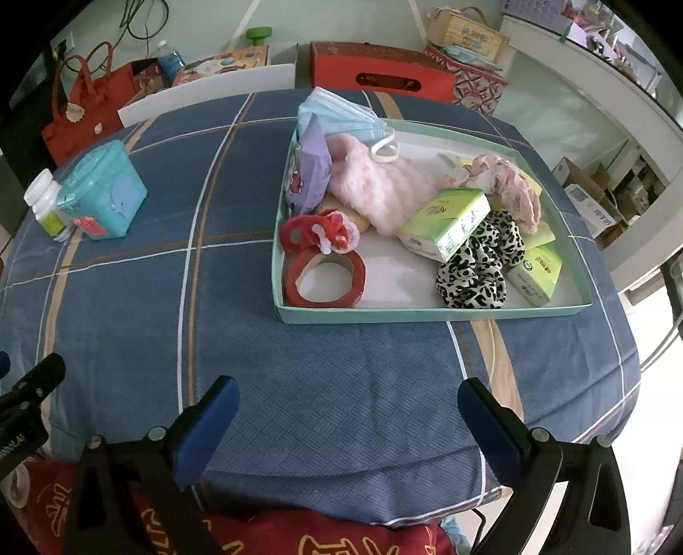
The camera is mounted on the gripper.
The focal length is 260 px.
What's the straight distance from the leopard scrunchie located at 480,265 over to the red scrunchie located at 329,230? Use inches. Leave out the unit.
4.7
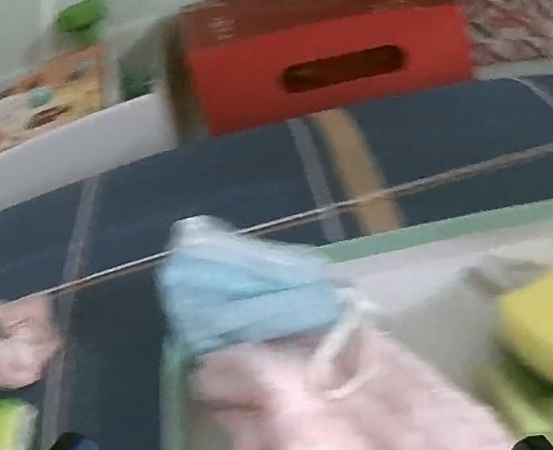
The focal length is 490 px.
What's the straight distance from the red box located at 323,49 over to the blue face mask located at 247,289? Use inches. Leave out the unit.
14.7
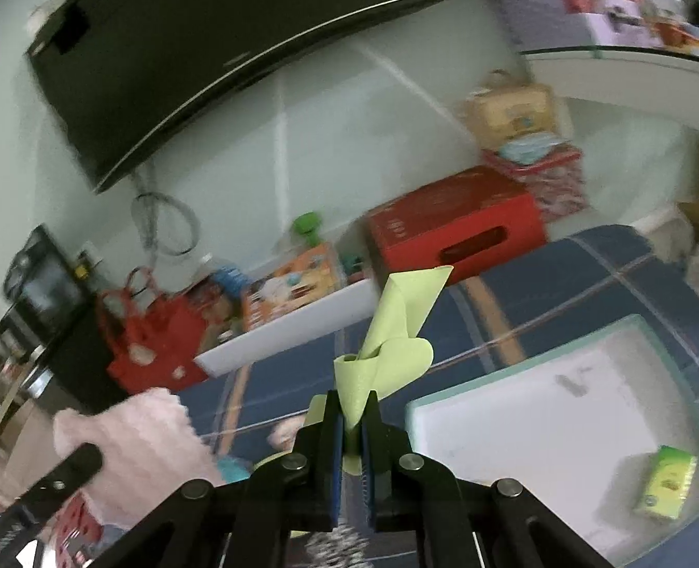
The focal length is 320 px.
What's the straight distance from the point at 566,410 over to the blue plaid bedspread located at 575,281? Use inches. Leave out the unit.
8.0
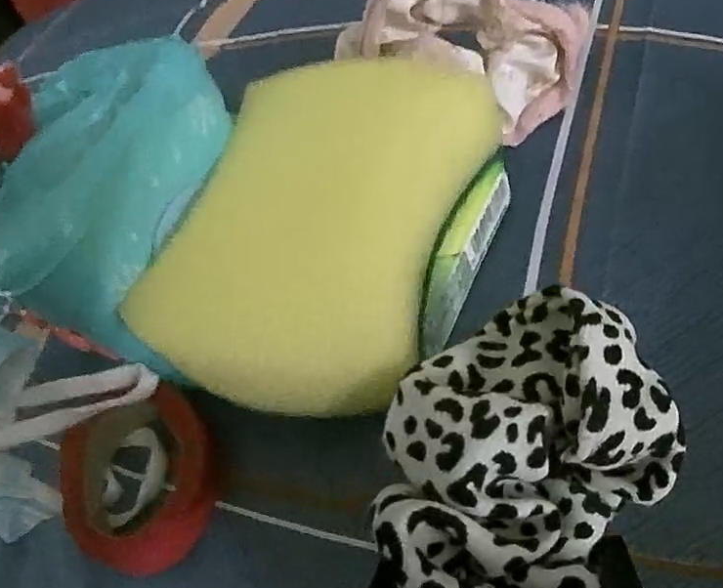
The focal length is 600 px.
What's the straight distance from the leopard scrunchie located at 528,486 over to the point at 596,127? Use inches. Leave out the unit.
5.7
